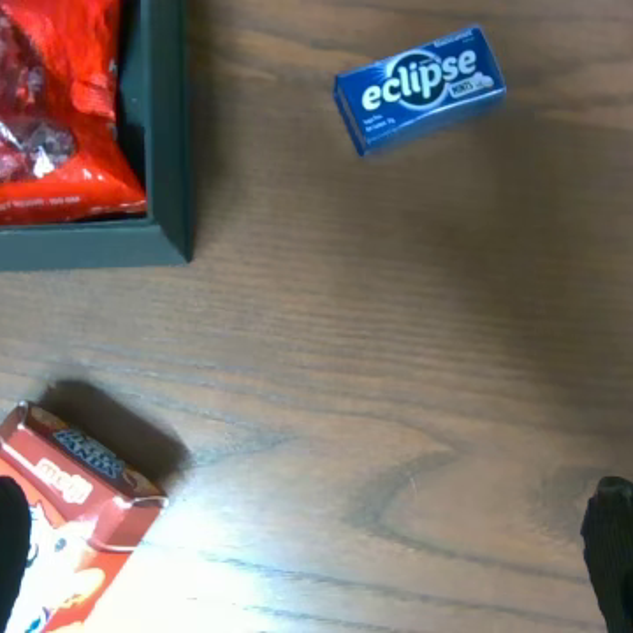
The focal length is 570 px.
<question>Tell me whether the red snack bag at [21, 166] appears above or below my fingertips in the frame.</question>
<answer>Above</answer>
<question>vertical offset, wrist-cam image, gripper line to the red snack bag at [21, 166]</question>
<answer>Up by 1.2 inches</answer>
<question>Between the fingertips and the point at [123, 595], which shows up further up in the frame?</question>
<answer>The fingertips</answer>
